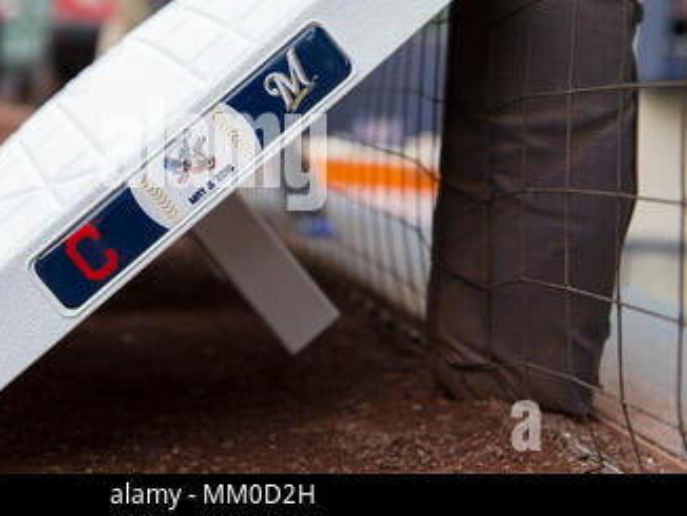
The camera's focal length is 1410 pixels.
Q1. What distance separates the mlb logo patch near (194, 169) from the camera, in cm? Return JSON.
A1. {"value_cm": 65.3}

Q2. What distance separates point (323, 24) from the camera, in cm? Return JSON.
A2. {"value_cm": 66.2}

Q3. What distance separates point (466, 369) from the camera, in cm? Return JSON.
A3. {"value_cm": 78.0}

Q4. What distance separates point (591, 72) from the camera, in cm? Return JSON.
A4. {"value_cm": 72.1}

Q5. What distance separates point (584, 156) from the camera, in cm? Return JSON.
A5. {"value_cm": 72.0}

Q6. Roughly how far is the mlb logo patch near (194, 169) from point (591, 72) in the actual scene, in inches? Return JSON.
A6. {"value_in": 8.6}

